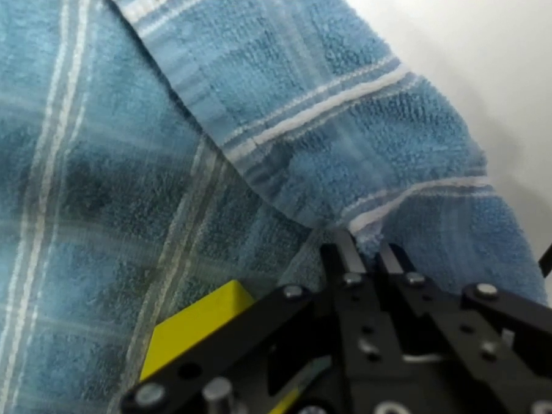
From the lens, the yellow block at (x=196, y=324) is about 18.9 cm away.
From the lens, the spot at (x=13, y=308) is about 19.9 cm away.
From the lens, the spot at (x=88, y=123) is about 16.5 cm away.
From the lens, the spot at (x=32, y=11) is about 15.0 cm away.
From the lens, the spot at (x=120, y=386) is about 22.6 cm away.
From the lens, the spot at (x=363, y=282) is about 12.0 cm away.
